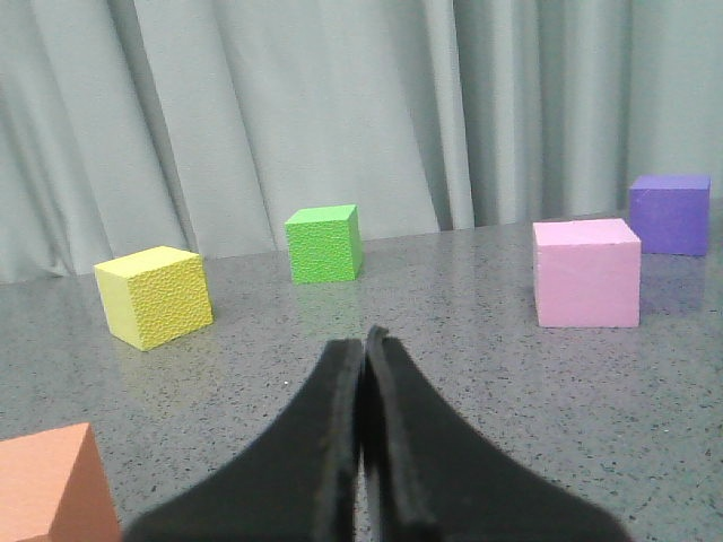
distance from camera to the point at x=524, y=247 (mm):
560
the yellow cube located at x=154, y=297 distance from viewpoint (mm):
418
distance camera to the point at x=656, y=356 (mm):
330
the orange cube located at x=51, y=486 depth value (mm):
178
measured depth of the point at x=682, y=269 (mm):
456
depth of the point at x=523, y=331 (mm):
380
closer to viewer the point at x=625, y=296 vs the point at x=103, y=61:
point at x=625, y=296
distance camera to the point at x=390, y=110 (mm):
625
